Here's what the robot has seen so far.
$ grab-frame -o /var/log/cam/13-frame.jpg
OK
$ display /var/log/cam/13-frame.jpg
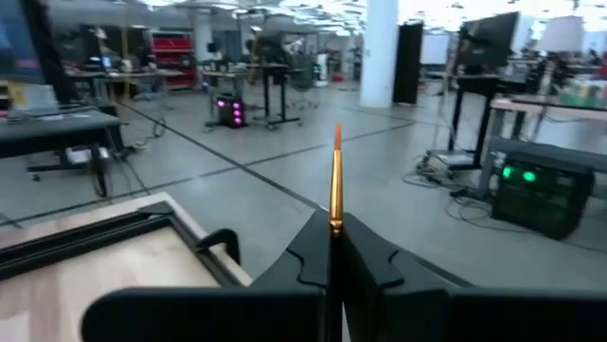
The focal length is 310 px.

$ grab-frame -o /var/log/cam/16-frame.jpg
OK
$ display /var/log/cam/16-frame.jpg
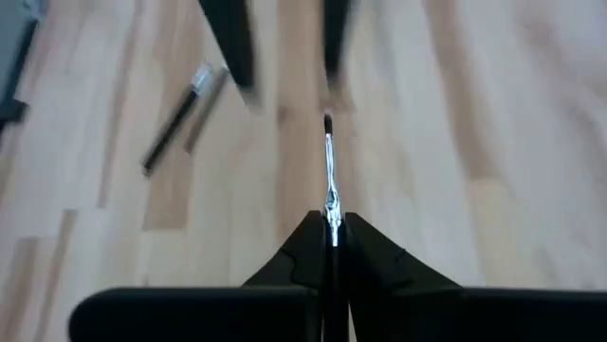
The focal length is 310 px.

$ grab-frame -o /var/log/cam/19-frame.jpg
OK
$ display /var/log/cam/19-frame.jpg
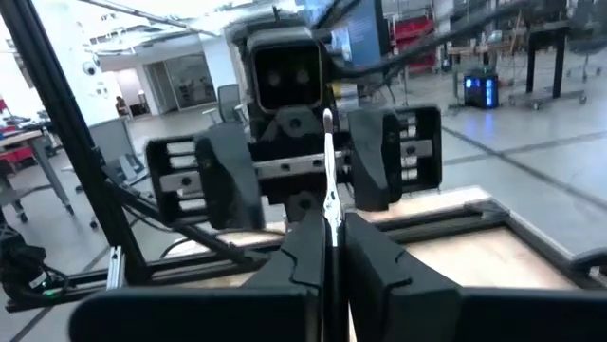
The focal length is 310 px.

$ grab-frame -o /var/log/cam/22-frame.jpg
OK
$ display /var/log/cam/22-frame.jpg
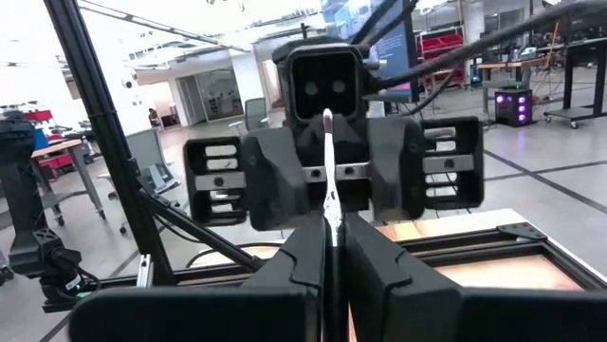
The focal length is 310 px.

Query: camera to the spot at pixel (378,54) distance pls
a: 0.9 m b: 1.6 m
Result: a
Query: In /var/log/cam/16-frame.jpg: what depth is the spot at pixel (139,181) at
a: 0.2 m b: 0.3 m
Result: b
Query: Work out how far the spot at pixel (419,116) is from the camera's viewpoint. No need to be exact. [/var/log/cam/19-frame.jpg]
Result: 0.2 m
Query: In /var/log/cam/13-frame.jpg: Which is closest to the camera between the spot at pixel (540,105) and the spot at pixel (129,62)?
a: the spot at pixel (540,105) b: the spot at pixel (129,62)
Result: a
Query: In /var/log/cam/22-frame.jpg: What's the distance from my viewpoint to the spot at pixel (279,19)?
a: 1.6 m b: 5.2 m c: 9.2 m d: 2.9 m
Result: b
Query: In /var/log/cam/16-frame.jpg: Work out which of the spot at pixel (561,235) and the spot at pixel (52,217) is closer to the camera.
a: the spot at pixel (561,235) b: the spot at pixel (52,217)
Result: a
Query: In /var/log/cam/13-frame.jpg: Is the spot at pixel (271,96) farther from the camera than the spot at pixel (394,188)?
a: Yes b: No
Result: a
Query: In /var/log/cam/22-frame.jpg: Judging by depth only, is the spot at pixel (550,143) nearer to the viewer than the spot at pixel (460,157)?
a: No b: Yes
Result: a
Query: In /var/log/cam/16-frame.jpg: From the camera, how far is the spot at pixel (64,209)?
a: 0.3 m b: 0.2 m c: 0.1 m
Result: a
